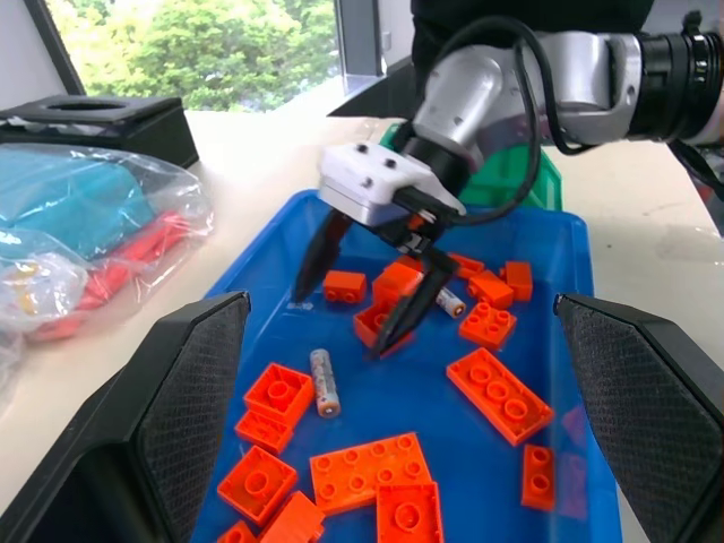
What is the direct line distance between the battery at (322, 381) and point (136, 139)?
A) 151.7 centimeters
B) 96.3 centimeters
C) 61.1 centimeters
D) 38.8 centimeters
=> D
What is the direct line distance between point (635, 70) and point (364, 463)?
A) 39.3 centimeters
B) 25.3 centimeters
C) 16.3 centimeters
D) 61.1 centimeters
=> B
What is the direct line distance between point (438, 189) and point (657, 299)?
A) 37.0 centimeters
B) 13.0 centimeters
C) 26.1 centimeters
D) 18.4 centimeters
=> D
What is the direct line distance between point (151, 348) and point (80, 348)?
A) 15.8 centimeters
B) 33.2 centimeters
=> B
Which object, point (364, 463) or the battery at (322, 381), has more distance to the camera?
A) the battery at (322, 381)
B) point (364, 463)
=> A
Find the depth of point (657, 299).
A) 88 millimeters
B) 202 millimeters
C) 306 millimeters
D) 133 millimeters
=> C
